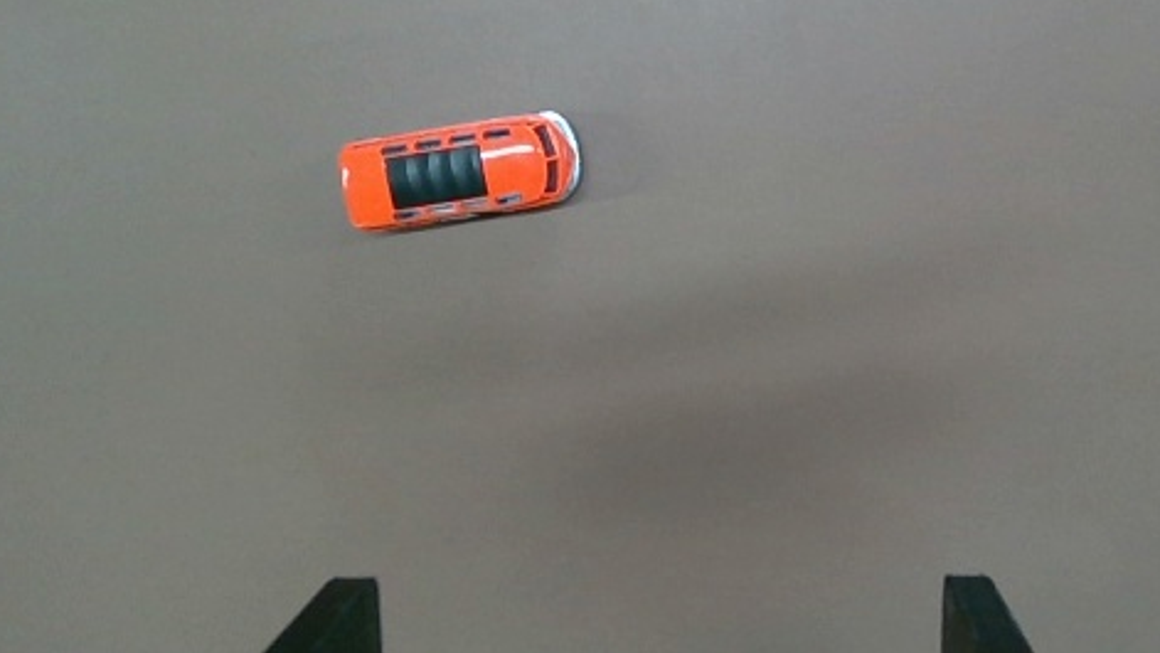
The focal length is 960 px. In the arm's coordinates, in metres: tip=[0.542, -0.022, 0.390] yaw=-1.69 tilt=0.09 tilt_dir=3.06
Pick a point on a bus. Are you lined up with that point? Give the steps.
Bus: at (456, 178)
Where the gripper would land: (704, 220)
Gap right in the image ≈ -0.128 m
Gap up in the image ≈ 0.032 m
Image right, in the arm's axes = (cos(yaw), sin(yaw)) = (cos(-1.69), sin(-1.69)) = (-0.119, -0.993)
Image up, in the arm's axes = (-sin(yaw), cos(yaw)) = (0.993, -0.119)
Move = gap right * image right + gap up * image up = -0.128 * (-0.119, -0.993) + 0.032 * (0.993, -0.119) = (0.047, 0.123) m
Goal = tip + move = (0.542, -0.022) + (0.047, 0.123) = (0.589, 0.101) m
Length of the move = sqrt(0.047^2 + 0.123^2) = 0.132 m
Lined up (within 0.02 m)? 0.132 >= 0.02, so no
